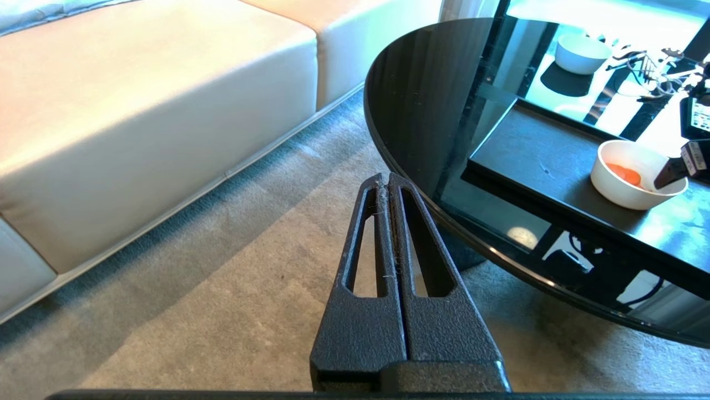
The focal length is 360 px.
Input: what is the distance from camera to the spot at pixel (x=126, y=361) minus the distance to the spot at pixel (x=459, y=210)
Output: The front-to-back separation from the spot at pixel (x=459, y=210) back to the spot at pixel (x=126, y=361) is 25.6 centimetres.
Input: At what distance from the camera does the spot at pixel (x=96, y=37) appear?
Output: The image puts the spot at pixel (x=96, y=37) at a depth of 81.8 centimetres.
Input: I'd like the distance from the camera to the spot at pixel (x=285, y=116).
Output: The estimated depth of the spot at pixel (x=285, y=116) from the camera is 107.9 centimetres.
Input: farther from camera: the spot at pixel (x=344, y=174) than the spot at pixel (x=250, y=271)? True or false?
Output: true
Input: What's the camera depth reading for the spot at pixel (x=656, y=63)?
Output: The camera is separated from the spot at pixel (x=656, y=63) by 90.5 centimetres.
